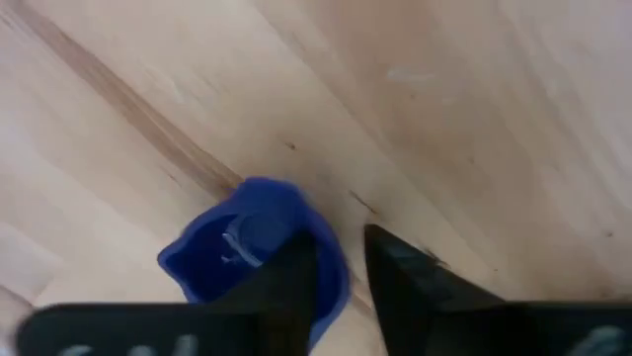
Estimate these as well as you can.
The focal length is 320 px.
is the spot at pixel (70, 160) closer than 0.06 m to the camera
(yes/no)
no
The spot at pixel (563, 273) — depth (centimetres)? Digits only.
10.6
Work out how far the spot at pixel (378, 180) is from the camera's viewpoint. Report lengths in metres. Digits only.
0.102
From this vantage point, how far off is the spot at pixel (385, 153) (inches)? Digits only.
3.8
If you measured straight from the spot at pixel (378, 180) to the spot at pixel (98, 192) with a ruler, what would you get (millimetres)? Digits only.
106
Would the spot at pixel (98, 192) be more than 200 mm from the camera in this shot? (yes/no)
no
